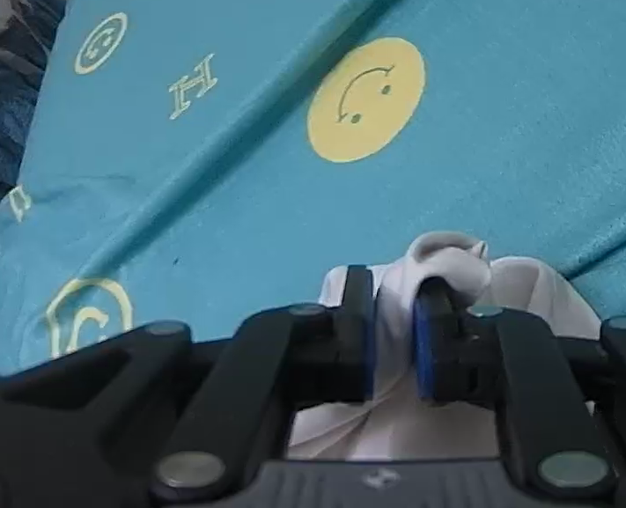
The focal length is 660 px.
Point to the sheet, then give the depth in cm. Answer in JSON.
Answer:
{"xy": [550, 3], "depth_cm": 27.3}

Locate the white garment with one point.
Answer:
(449,272)

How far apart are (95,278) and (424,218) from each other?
20.4 cm

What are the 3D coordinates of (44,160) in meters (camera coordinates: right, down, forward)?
(-0.226, -0.070, 0.514)

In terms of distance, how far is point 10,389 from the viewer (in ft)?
0.252

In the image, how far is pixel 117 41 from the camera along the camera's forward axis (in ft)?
1.816

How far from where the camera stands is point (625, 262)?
0.190 meters

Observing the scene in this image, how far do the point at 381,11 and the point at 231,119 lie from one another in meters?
0.098

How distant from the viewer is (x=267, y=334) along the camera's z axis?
9.6cm

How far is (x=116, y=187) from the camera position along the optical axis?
0.401 metres

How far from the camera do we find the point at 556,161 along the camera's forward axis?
225mm

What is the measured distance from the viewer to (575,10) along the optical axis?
0.863ft

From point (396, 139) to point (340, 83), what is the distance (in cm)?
5.8

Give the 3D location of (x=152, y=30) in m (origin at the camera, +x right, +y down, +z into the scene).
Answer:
(-0.138, -0.182, 0.515)

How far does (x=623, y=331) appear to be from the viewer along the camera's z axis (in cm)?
8.9

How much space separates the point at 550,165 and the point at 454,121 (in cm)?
5.5

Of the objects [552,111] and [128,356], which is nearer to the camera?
[128,356]

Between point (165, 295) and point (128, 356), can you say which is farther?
point (165, 295)

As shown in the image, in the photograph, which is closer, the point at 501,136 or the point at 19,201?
the point at 501,136
